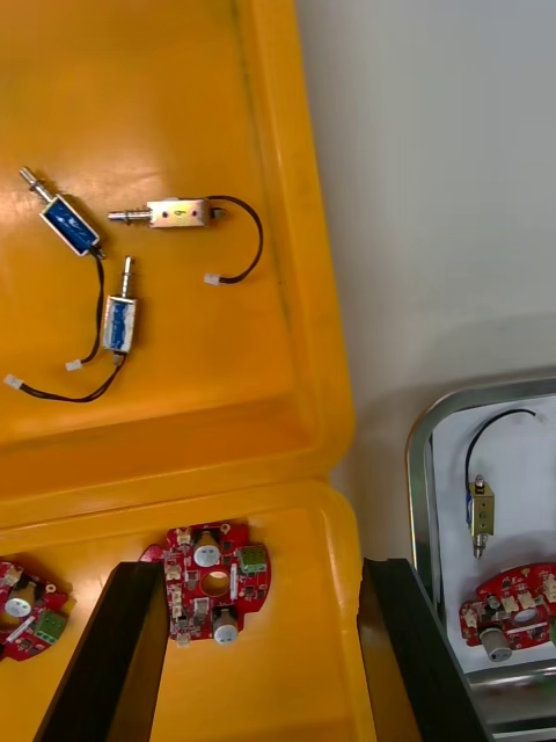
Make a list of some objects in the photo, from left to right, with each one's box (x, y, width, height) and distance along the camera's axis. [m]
red circuit board: [0, 561, 68, 100]; 0.301 m
yellow plastic tray: [0, 482, 375, 260]; 0.329 m
yellow plastic tray: [0, 0, 352, 524]; 0.232 m
small metal solenoid: [20, 167, 84, 90]; 0.235 m
small metal solenoid: [103, 256, 34, 101]; 0.249 m
small metal solenoid: [108, 197, 118, 31]; 0.231 m
red circuit board: [141, 522, 130, 124]; 0.301 m
silver metal tray: [407, 376, 149, 366]; 0.318 m
red circuit board: [460, 562, 96, 88]; 0.300 m
small metal solenoid: [468, 475, 27, 84]; 0.280 m

